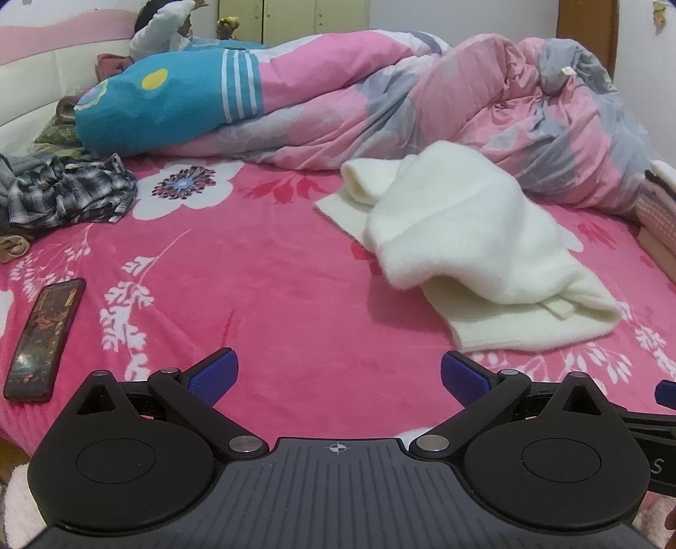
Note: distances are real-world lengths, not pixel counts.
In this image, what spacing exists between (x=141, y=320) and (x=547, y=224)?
1.582 ft

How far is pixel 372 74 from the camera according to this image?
0.58 metres

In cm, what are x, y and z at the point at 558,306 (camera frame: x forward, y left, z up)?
(27.7, -23.3, -2.9)

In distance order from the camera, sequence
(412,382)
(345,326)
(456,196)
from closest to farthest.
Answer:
(412,382) < (345,326) < (456,196)

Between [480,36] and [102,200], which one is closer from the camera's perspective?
[102,200]

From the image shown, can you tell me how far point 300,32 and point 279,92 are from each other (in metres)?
1.71

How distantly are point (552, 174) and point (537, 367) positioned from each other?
0.46 metres

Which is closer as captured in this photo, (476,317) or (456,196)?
(476,317)

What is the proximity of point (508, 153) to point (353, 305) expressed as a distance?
1.486 ft

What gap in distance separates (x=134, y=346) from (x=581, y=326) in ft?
1.42

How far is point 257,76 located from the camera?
49.6 cm

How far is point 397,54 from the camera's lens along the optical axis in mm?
574

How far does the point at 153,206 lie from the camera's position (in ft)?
1.46

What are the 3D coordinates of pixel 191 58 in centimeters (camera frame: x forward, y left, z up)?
(48.2, 30.3, 45.1)

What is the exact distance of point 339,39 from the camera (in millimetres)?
543

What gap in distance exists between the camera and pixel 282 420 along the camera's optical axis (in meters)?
0.20

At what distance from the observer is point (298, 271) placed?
1.072 feet

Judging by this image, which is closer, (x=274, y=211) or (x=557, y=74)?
(x=274, y=211)

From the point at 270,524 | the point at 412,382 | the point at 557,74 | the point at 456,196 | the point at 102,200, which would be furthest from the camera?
the point at 557,74

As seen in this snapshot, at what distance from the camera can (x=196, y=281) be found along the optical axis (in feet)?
0.99

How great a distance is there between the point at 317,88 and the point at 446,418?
0.59m

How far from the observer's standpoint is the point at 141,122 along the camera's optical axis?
48.8cm

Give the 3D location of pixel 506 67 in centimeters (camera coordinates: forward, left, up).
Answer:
(53.2, -38.5, 48.4)
